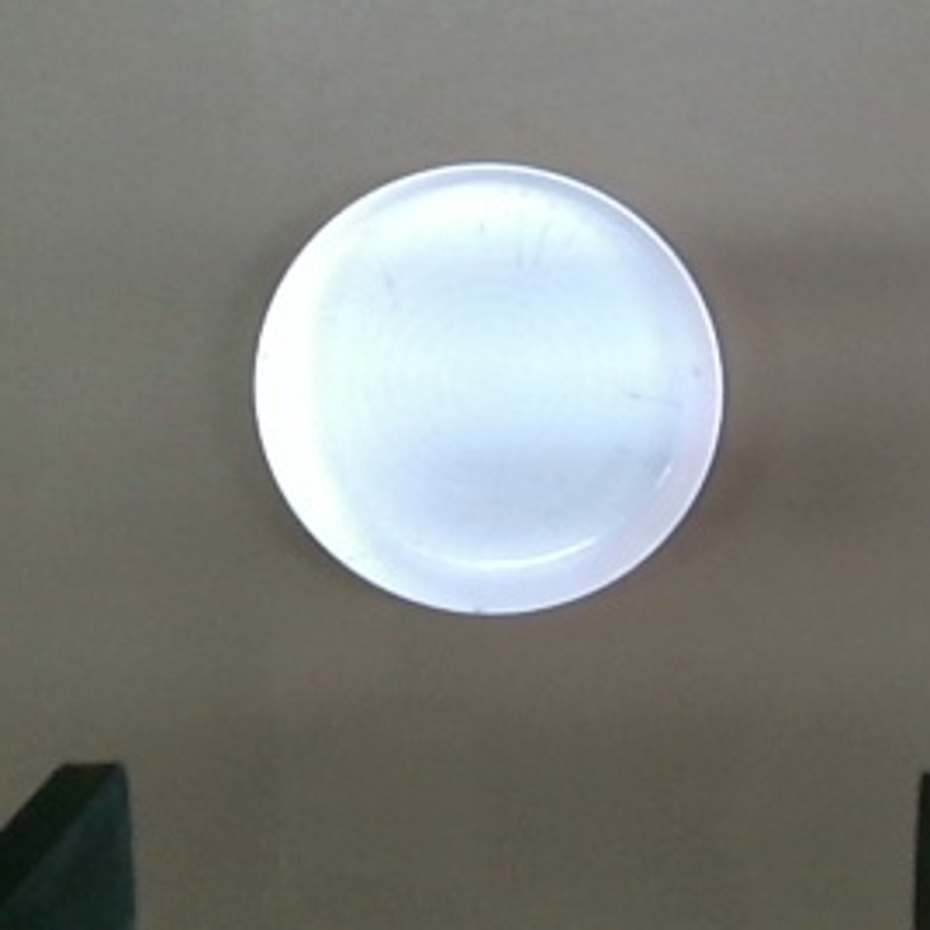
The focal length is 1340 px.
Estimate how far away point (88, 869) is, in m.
0.14
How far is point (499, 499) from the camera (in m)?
0.56
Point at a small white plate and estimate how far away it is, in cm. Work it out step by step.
Pixel: (492, 388)
Endpoints: (257, 388), (720, 388)
Size in pixels = 720 - 257 = 463 px
Real size ≈ 18.4 cm
Distance = focal length * real size / size in pixels = 1340 * 18.4 / 463 = 53.3 cm
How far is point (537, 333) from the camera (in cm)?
54.2
